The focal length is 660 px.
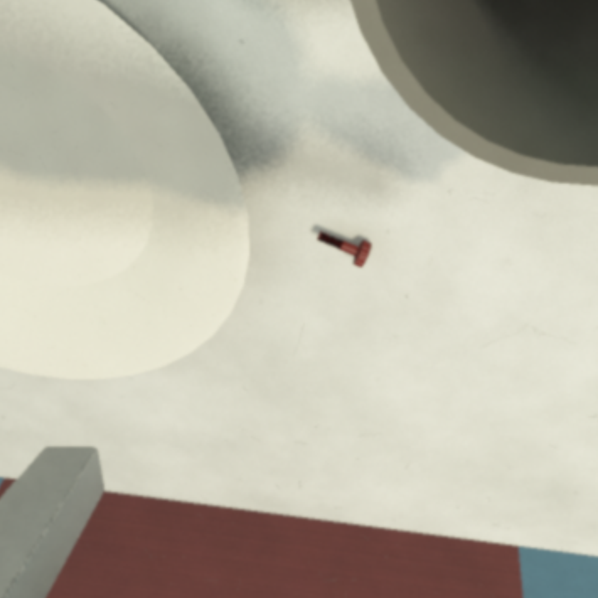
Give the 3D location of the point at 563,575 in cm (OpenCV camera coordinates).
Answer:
(65.7, 68.5, 161.7)

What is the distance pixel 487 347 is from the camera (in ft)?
0.839

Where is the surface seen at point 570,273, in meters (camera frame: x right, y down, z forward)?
(0.096, -0.009, 0.225)

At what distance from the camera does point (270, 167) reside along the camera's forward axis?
8.55 inches

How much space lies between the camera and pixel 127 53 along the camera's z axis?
0.181m

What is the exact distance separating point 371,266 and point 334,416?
90 millimetres

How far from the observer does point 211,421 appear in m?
0.316

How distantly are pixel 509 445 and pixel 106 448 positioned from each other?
0.643 feet

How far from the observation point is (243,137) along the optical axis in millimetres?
211

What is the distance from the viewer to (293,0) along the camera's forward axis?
18.0 cm

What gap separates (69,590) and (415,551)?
333 mm

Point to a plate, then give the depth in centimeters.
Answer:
(49, 172), 22.9 centimeters

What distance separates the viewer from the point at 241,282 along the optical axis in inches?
8.99

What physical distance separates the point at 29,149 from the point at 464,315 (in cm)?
16.2

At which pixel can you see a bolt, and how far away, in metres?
(347, 248), 0.226 metres

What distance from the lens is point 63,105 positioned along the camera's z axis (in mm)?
211
